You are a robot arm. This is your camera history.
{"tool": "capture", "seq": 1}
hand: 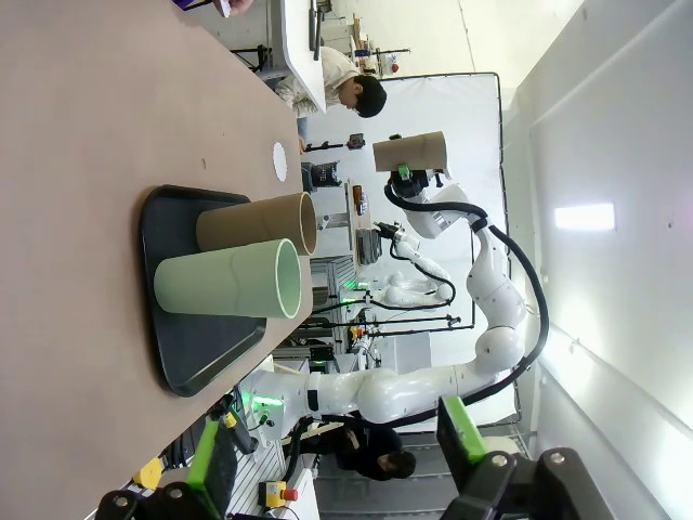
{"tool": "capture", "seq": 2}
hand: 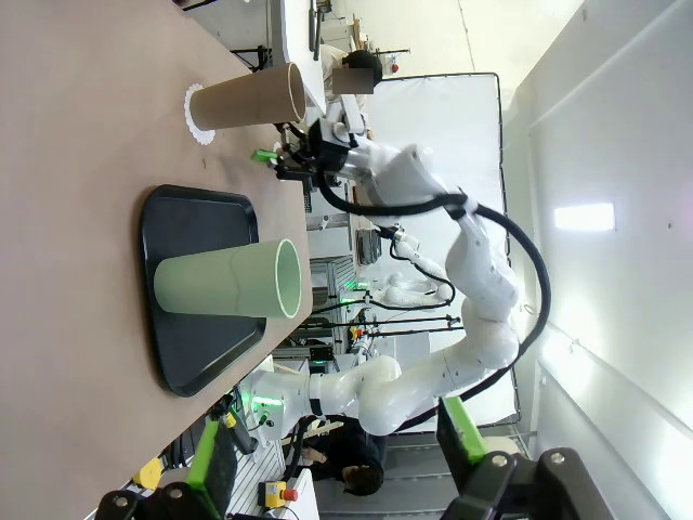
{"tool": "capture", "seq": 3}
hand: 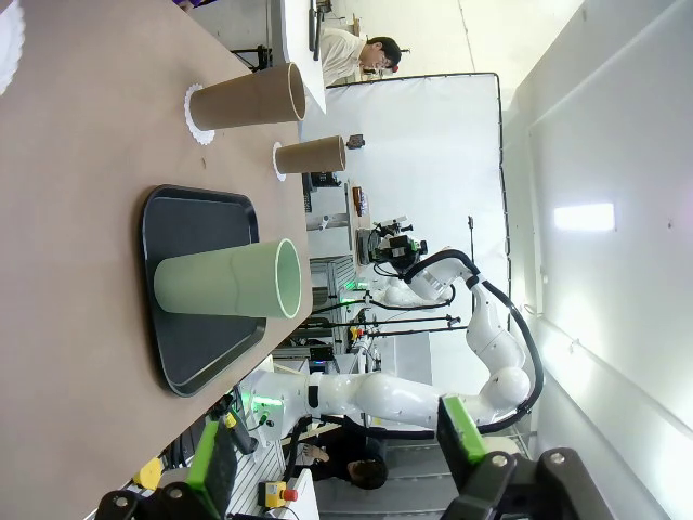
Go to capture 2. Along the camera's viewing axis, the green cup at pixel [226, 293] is 39.6 cm out.
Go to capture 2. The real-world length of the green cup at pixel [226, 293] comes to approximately 17.7 cm.
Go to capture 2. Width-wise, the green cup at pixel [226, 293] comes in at 7.1 cm.
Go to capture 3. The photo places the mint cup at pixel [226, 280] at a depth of 39.3 cm.
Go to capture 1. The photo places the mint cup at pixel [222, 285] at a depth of 39.4 cm.
